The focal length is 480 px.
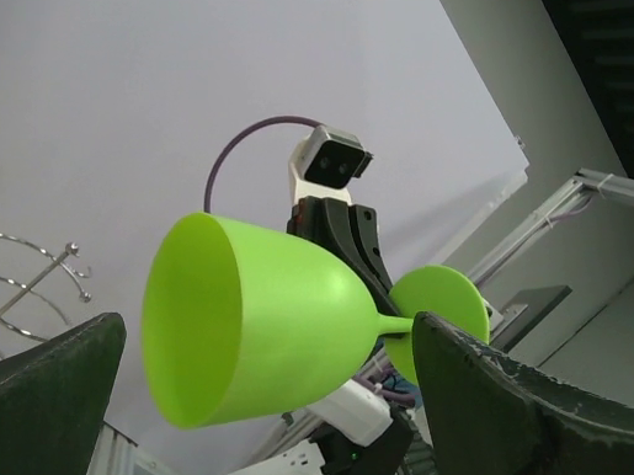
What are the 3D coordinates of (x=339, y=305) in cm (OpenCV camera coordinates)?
(0.9, 2.7, 19.3)

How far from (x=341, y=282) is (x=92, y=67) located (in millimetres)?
610

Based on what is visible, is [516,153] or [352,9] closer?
[352,9]

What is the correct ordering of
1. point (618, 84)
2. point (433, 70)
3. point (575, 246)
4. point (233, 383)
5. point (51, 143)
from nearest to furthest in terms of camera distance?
point (233, 383) → point (51, 143) → point (433, 70) → point (618, 84) → point (575, 246)

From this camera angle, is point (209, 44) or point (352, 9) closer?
point (209, 44)

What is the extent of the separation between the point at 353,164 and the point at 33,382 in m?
0.332

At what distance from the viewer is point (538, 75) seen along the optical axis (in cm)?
222.7

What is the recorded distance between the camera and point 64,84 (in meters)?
0.647

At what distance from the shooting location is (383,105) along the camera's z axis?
811 mm

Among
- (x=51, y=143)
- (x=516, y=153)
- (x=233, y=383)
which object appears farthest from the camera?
(x=516, y=153)

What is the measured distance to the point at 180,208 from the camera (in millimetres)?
751

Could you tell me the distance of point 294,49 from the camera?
2.399ft

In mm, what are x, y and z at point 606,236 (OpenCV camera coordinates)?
(1635, -3, 2772)

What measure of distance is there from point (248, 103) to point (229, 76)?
4.8 cm

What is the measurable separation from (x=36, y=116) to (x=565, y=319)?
116.84 inches

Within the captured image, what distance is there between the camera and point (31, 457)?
90 mm

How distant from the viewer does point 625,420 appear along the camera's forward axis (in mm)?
67

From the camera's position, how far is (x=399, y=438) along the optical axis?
0.545 m

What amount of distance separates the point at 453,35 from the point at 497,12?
1.491 m

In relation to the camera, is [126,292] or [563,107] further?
[563,107]

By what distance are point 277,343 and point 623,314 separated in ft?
10.563

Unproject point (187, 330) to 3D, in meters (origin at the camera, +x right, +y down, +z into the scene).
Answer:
(-0.052, 0.037, 0.189)

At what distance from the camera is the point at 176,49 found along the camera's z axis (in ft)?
2.223
